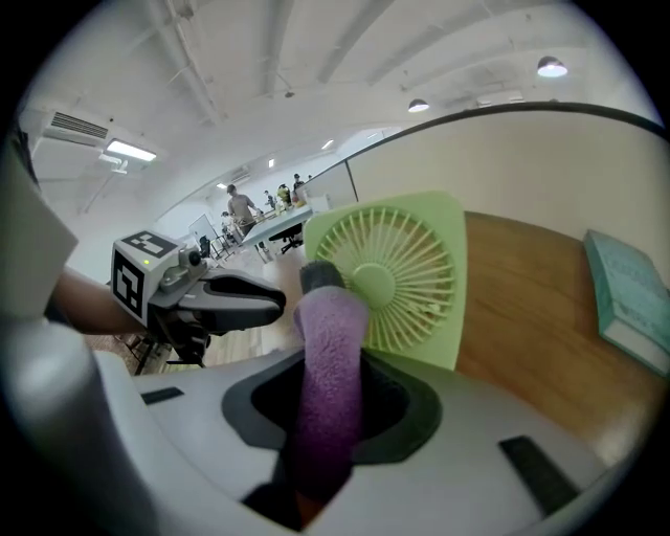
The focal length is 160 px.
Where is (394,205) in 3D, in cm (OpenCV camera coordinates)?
(3.9, -4.3, 10.2)

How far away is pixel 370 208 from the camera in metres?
0.11

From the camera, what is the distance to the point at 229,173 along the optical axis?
305.3 centimetres

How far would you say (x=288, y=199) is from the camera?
2.10m

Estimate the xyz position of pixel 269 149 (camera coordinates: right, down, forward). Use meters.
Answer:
(-1.569, -2.728, 2.962)

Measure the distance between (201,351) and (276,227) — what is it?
1250 mm

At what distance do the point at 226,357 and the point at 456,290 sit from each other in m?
1.80

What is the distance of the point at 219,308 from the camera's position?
12.6 cm

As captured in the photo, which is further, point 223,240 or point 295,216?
point 223,240

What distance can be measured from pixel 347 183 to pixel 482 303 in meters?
0.94

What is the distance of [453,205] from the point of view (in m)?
0.09

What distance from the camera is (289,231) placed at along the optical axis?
2.48 meters

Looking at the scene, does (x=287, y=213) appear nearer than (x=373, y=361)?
No

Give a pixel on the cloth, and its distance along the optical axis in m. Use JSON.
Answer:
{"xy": [330, 347], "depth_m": 0.080}

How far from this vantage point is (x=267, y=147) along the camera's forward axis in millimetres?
2921

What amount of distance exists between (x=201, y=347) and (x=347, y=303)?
18.6 cm

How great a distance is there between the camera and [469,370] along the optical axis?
0.11m

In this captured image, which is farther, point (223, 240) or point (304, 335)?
point (223, 240)
